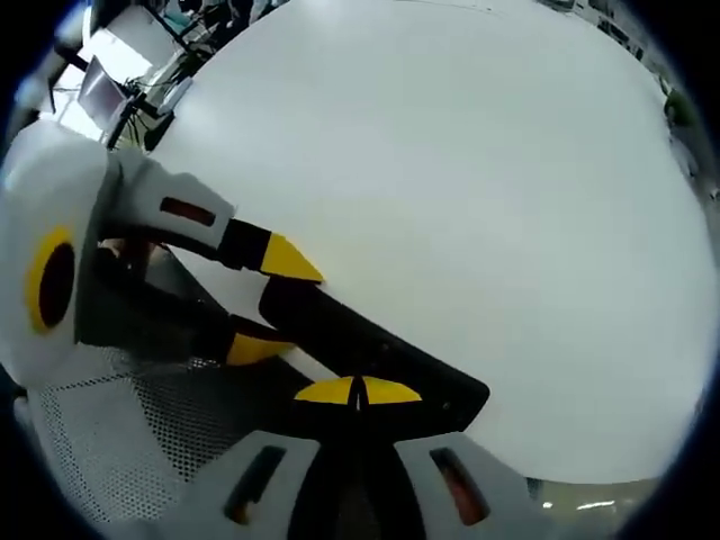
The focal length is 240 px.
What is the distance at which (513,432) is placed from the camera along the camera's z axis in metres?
0.101

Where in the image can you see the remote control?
(372,344)

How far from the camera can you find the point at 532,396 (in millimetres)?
103

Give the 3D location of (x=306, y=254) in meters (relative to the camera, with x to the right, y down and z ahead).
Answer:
(-0.035, -0.011, 0.159)

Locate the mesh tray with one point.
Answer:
(136, 426)

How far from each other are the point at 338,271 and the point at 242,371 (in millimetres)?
103

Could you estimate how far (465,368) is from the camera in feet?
0.393

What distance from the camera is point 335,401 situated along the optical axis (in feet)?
0.267

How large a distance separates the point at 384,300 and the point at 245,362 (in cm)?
8.9

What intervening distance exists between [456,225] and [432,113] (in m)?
0.100

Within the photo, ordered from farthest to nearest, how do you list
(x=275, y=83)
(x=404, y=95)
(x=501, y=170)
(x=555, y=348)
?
1. (x=275, y=83)
2. (x=404, y=95)
3. (x=501, y=170)
4. (x=555, y=348)

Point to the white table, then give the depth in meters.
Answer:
(473, 190), 0.136 meters

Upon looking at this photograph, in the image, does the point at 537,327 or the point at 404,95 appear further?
the point at 404,95

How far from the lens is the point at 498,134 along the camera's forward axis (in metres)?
0.136

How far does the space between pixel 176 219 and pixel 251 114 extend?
21.7 cm

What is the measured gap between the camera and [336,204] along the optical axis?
0.523 feet

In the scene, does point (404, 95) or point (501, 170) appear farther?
point (404, 95)

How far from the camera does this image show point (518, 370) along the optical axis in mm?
110

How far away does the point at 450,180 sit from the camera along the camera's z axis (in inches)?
5.55

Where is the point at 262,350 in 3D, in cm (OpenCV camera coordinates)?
(-5.5, 4.6, 12.4)
